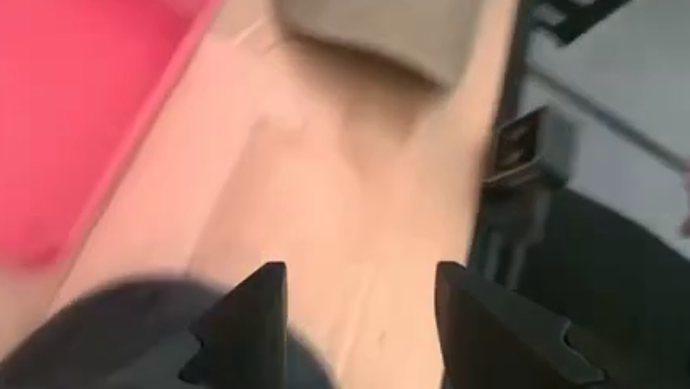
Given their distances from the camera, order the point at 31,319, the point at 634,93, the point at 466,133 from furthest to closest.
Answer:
the point at 634,93 > the point at 466,133 > the point at 31,319

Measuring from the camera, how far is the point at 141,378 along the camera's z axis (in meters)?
0.060

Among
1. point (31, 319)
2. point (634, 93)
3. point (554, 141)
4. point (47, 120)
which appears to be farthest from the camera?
point (634, 93)

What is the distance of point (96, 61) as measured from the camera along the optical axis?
0.272m

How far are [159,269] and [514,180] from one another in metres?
0.224

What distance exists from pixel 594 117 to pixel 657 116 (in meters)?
0.303

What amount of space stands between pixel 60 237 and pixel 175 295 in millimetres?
60

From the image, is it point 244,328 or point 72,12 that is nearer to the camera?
point 244,328

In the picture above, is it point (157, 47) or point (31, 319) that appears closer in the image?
point (31, 319)

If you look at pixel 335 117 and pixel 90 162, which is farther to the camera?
pixel 335 117

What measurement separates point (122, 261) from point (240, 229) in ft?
0.207

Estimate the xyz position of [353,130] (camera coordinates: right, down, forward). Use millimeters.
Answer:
(4, -41, 335)

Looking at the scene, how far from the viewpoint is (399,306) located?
0.310 m

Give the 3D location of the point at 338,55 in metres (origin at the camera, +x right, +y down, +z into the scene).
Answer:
(-0.005, -0.093, 0.347)

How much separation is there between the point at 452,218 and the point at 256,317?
283 mm

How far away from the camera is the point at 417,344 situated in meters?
0.307

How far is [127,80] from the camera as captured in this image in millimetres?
276

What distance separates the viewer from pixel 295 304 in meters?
0.281

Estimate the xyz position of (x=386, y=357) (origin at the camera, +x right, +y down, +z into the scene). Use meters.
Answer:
(0.023, 0.093, 0.295)

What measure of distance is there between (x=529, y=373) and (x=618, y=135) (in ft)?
6.057

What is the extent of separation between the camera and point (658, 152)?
5.765 ft

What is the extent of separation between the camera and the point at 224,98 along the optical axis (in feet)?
0.990

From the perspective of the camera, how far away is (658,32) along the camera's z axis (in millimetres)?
1998
